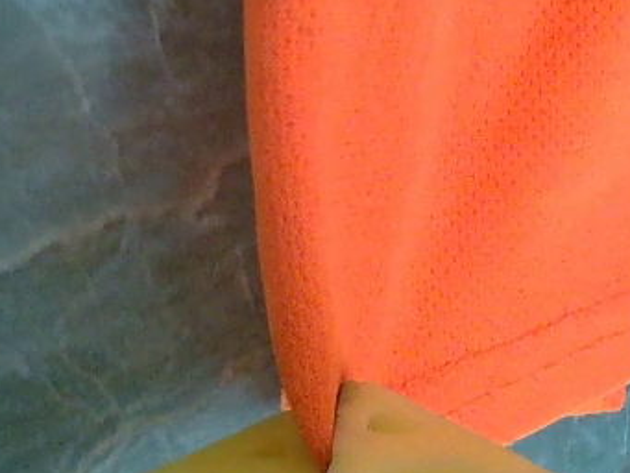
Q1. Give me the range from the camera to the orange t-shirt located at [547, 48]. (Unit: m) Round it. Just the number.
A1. 0.10

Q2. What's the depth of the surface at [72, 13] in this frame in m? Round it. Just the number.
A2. 0.07

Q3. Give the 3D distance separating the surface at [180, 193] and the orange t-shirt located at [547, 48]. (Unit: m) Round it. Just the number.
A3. 0.05

